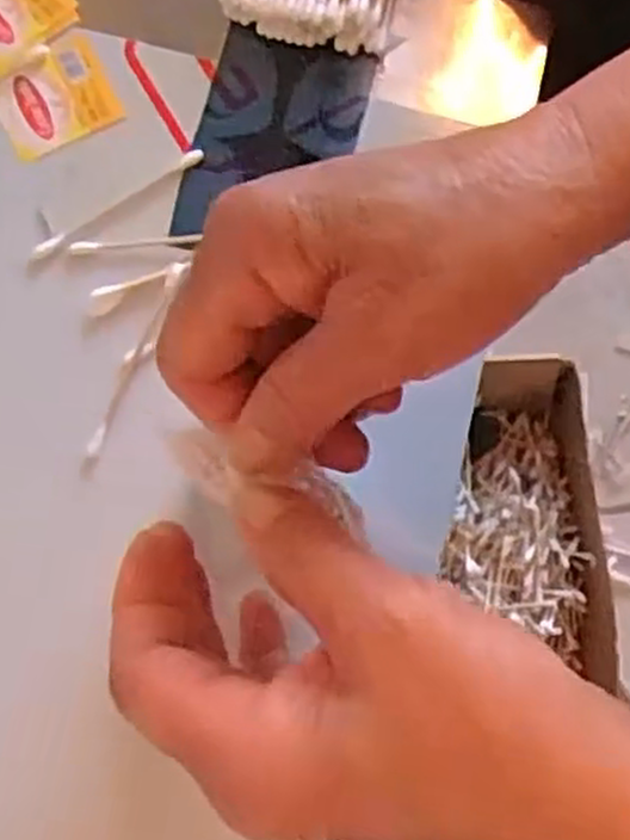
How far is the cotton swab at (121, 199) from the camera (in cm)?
34.7
